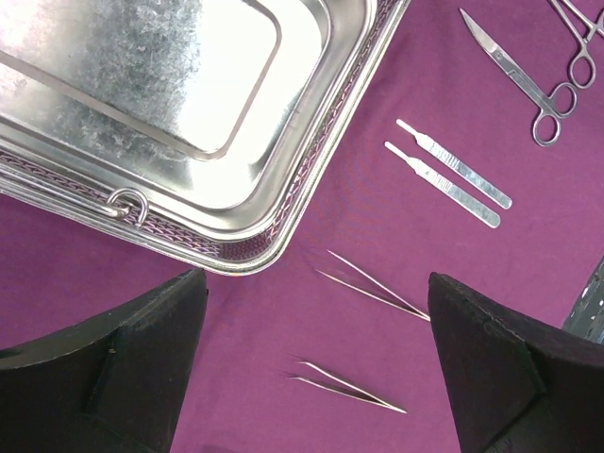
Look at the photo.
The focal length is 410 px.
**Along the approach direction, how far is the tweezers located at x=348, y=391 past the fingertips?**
2.5 centimeters

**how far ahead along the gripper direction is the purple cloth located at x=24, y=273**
4.5 centimeters

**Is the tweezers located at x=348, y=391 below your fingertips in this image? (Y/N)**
Y

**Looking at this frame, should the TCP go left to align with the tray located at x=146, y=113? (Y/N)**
Y

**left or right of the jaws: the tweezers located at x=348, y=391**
Right

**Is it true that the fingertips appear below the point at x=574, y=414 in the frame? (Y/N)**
N

